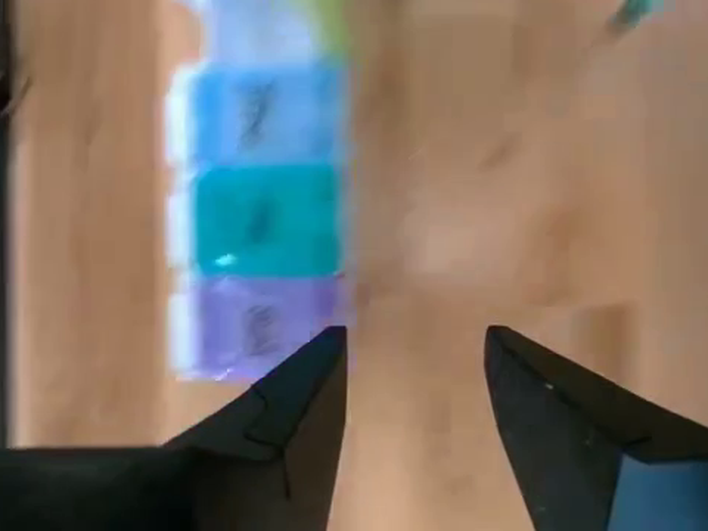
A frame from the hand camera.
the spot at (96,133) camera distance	17.9 cm
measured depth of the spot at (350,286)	18.1 cm
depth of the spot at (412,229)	18.1 cm
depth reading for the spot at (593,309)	18.3 cm
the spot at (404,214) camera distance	18.1 cm
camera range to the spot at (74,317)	18.0 cm
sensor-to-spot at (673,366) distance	18.3 cm
